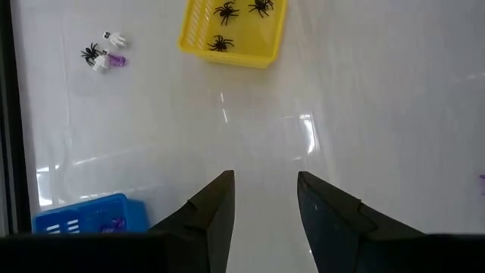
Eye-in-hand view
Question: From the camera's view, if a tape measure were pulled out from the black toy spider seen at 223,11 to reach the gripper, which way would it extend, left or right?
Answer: right

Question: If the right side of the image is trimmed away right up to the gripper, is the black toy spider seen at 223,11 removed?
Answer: no

